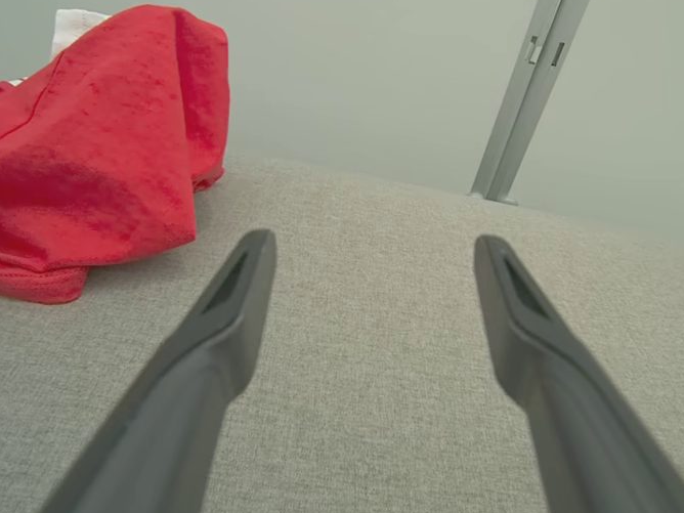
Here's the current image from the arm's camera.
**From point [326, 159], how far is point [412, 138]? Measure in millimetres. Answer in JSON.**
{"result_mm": 128}

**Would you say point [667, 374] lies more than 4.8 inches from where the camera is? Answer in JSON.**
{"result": true}

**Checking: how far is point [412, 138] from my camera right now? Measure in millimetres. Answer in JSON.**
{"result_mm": 712}

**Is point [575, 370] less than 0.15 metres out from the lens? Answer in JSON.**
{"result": true}

